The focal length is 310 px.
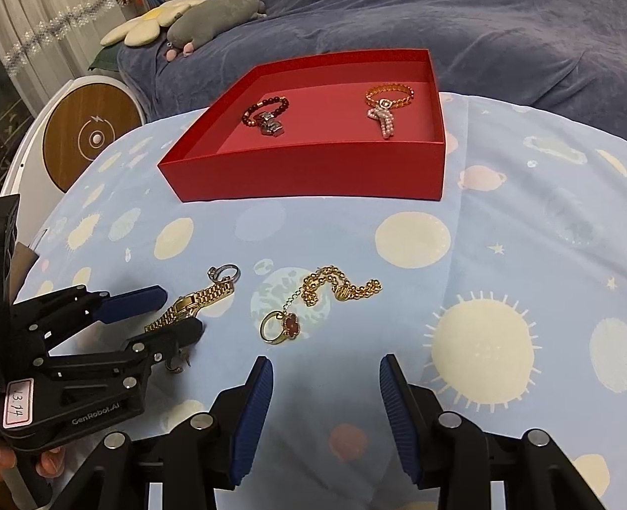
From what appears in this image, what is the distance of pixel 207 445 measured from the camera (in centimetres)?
6.6

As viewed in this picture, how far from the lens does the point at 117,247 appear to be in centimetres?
27.4

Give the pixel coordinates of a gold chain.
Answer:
[340, 285]

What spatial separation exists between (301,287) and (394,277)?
0.190ft

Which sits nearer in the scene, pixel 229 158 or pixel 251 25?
pixel 229 158

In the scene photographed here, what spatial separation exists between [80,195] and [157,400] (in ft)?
1.417

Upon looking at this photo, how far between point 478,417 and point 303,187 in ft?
0.637

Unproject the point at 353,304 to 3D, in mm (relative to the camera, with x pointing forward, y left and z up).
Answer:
(175, -23, -29)

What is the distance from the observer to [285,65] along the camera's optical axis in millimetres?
365

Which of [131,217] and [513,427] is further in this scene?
[131,217]

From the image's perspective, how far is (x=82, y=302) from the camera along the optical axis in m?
0.162

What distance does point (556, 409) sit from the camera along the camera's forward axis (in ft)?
0.346

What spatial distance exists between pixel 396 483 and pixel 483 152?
0.836 feet

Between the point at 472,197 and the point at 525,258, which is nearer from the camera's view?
the point at 525,258

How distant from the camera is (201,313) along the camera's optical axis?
0.197m

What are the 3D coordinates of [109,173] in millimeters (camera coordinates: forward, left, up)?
(412, 335, 140)

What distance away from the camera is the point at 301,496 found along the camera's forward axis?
0.115 m

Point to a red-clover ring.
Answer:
[282,328]

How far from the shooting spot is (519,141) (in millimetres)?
224
